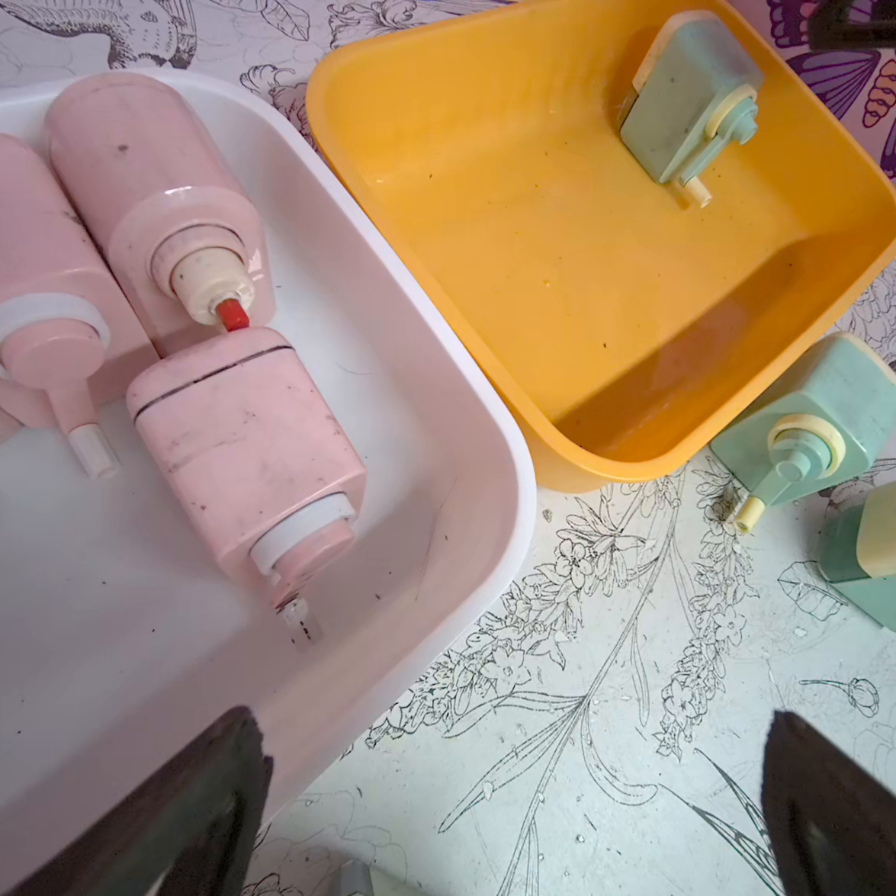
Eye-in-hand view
Am I to the right of the white tray located at (13, 675), meaning I should slide left? Answer in JSON. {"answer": true}
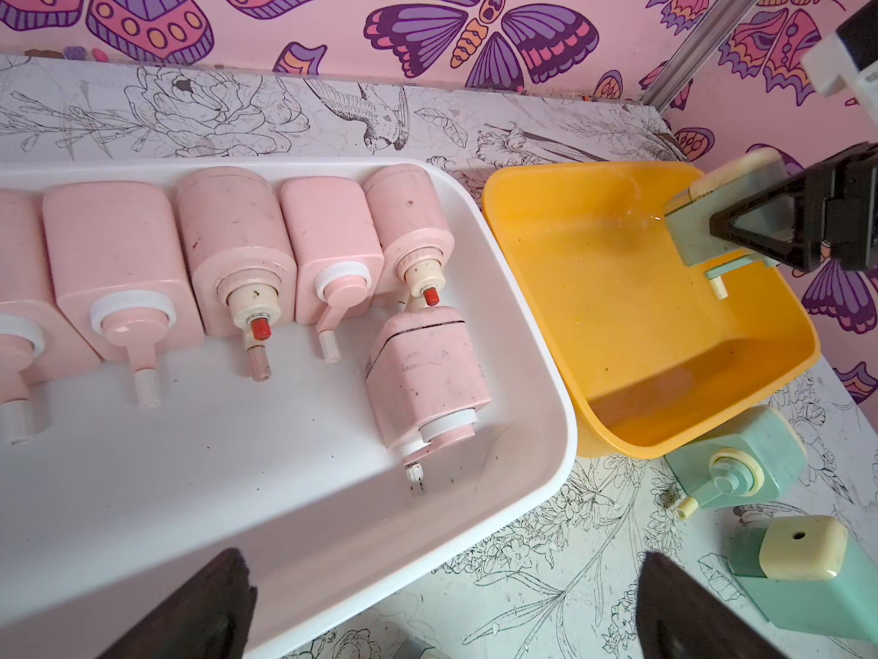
Am I to the right of the yellow bin located at (666, 358), meaning I should slide left? Answer in JSON. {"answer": false}
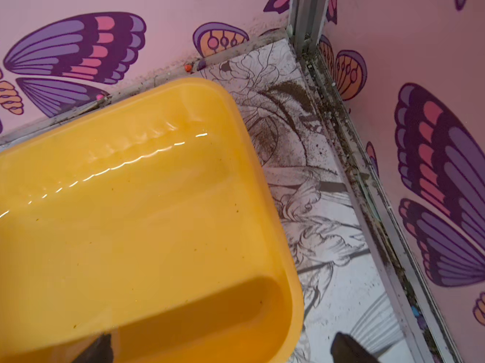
Am I to the right of the yellow tray located at (115, 228), meaning I should slide left? Answer in JSON. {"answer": true}
